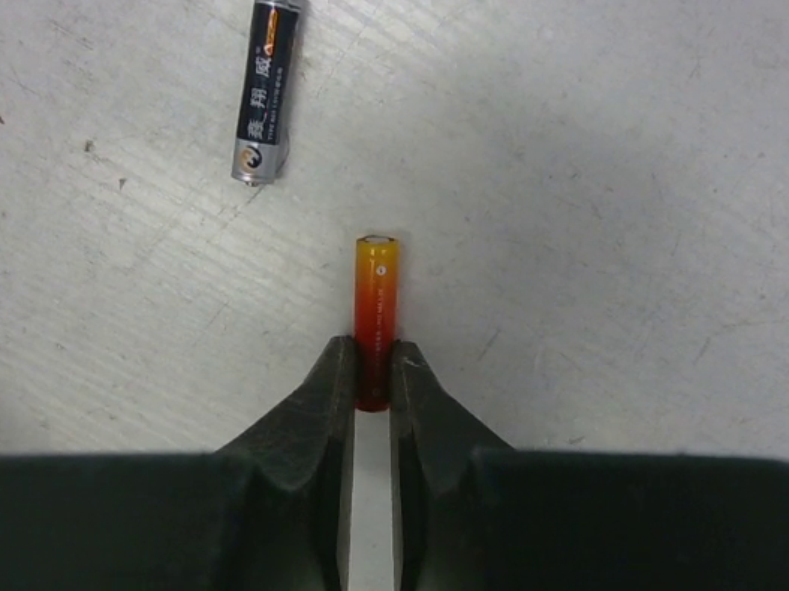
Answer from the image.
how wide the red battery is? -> 1.0 centimeters
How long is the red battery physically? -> 4.3 centimeters
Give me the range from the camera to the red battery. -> 13.8 centimeters
